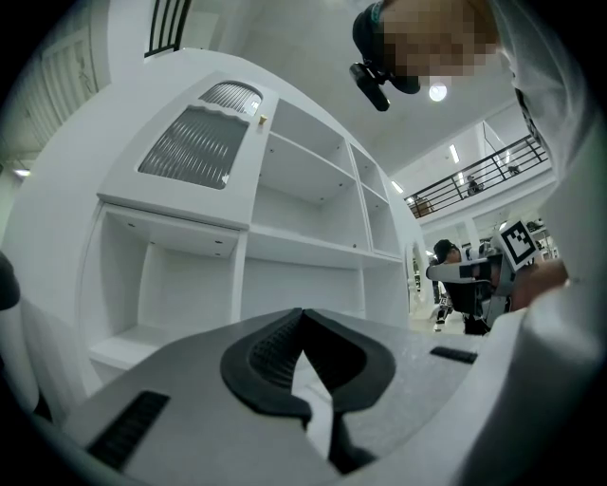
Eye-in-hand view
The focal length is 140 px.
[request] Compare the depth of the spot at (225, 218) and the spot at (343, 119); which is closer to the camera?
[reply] Checking the spot at (225, 218) against the spot at (343, 119), the one with less depth is the spot at (225, 218).
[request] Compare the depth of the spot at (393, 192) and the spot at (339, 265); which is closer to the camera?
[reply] Checking the spot at (393, 192) against the spot at (339, 265), the one with less depth is the spot at (339, 265).
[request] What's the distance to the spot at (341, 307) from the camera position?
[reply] In camera coordinates, the spot at (341, 307) has a depth of 65.2 centimetres.
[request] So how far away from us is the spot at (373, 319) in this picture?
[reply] The spot at (373, 319) lies at roughly 67.4 centimetres from the camera.
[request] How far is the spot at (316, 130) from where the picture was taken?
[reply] The distance between the camera and the spot at (316, 130) comes out to 61.0 centimetres.
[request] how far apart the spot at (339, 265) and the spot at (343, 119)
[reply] The vector from the spot at (339, 265) to the spot at (343, 119) has a length of 500.5 centimetres.
